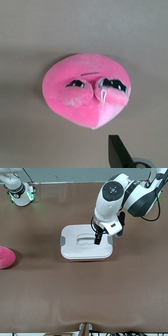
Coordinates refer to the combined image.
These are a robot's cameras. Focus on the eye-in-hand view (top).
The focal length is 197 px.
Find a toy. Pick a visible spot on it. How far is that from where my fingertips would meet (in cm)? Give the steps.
Where the fingertips would meet: pixel (50, 138), depth ~ 16.4 cm
Toy: pixel (85, 91), depth ~ 29.9 cm
Ahead = object depth - fingertip depth = 29.9 - 16.4 = 13.5 cm
Right of the fingertips ~ 4.4 cm
Down from the fingertips ~ -2.2 cm
Distance = sqrt(ahead**2 + right**2 + down**2) = sqrt(13.5**2 + 4.4**2 + (-2.2)**2) = 14.4 cm
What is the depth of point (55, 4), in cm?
46.1
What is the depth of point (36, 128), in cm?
52.0
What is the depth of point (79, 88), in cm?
30.6
